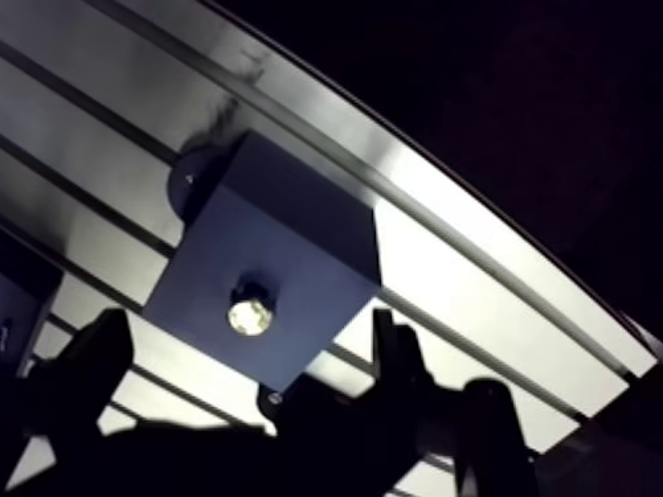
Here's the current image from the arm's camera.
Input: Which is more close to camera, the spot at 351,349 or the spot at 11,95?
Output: The spot at 11,95.
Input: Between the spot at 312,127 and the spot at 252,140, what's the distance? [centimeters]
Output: 3.5 cm.
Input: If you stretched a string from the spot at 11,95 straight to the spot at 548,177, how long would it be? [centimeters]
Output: 124.4 cm.
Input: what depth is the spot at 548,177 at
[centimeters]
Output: 122.5 cm.
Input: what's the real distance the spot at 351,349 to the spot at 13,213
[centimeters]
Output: 22.4 cm.
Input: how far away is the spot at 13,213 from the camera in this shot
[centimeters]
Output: 26.3 cm.
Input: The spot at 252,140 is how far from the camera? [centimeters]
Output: 22.4 cm.
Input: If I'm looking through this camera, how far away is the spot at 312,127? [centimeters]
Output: 24.4 cm.
